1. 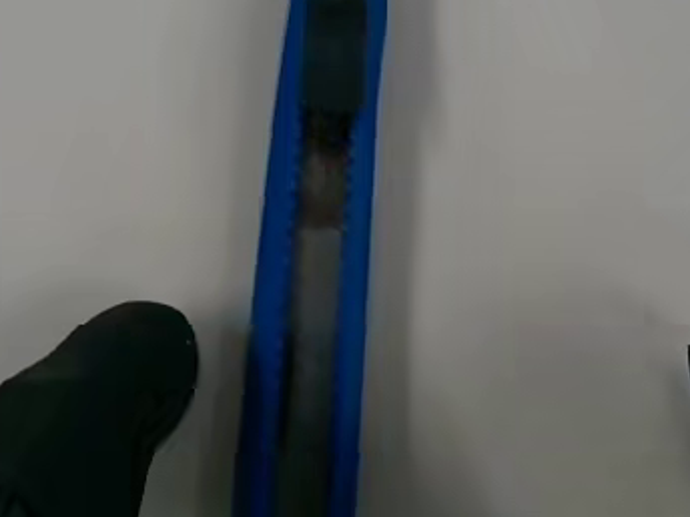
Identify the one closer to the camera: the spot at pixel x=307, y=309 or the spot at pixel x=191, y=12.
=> The spot at pixel x=307, y=309.
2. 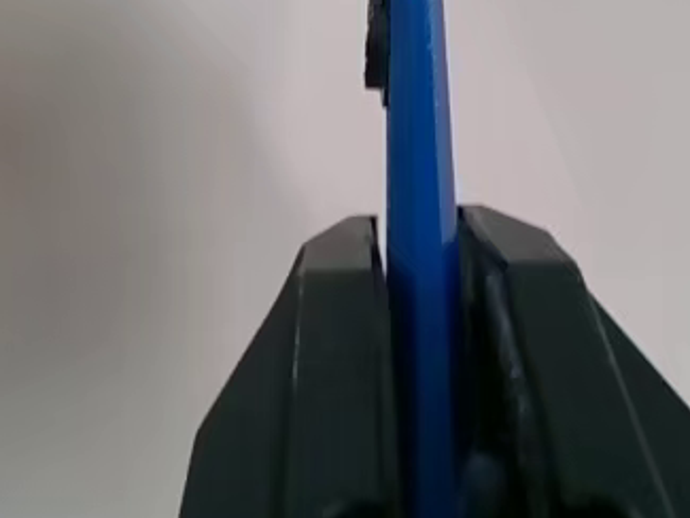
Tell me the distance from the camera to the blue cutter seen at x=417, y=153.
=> Approx. 87 mm.
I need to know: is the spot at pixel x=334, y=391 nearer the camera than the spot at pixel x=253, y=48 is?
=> Yes.
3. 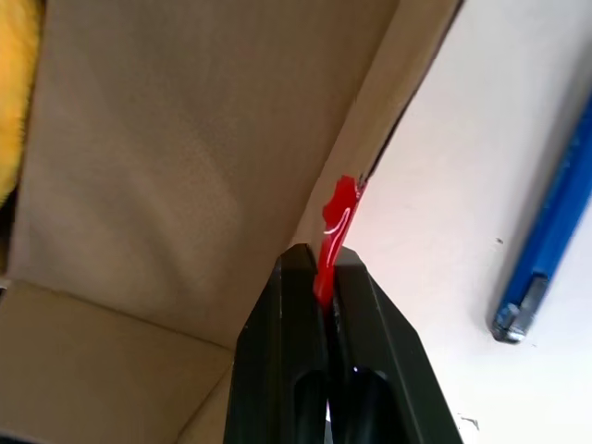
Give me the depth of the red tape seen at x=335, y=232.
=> Approx. 69 mm.
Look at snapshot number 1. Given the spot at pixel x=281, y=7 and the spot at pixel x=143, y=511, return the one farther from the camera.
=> The spot at pixel x=281, y=7.
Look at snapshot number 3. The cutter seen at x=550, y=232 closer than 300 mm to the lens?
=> Yes.
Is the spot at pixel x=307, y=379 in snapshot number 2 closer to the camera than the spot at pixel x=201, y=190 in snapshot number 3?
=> Yes.
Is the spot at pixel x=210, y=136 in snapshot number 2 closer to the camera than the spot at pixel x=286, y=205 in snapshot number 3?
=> No.
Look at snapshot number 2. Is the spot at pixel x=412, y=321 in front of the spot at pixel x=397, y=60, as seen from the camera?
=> Yes.
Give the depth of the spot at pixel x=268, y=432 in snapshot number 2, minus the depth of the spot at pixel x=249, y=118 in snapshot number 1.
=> -56 mm.
